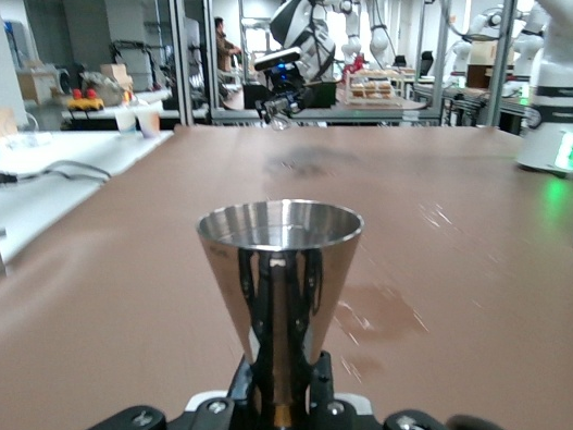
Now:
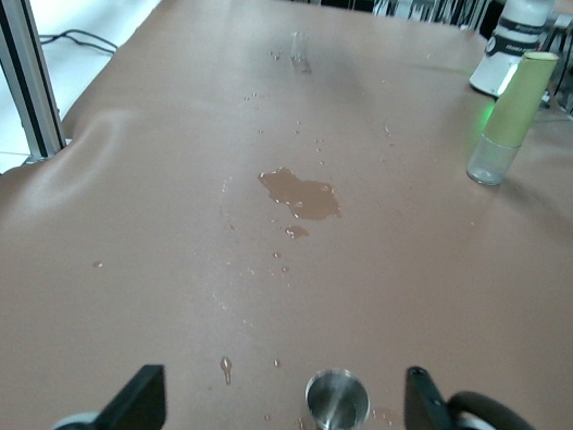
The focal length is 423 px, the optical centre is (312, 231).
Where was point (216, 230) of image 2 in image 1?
[225, 377]
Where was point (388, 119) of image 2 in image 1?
[440, 205]
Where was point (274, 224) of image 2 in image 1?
hidden
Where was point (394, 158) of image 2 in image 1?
[468, 244]
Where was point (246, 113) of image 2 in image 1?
hidden
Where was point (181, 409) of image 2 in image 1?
out of view
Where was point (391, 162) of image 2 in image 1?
[468, 249]
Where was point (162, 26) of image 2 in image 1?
[164, 155]
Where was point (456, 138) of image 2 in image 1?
[535, 215]
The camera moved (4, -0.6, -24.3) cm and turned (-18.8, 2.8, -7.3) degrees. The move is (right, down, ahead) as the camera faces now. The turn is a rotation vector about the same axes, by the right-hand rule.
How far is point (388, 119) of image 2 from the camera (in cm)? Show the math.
In image 1: (440, 205)
Lens distortion: small
With the camera's turn undone = (440, 205) rotated by (18.8, -2.8, 7.3) degrees = (437, 76)
Shift in x = 437 - 388 = 49 px
Pixels from centre = 437 - 312 = 125 px
Depth = (focal length * move right - pixels from centre * move ahead) / shift = (423 * 4 - 125 * (-24.3)) / 49 = (1692 - (-3037.5)) / 49 = 4729.5 / 49 = 96.5 cm
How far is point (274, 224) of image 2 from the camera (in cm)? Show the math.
In image 1: hidden, so can't triangulate
Estimated depth ≈ 62.6 cm
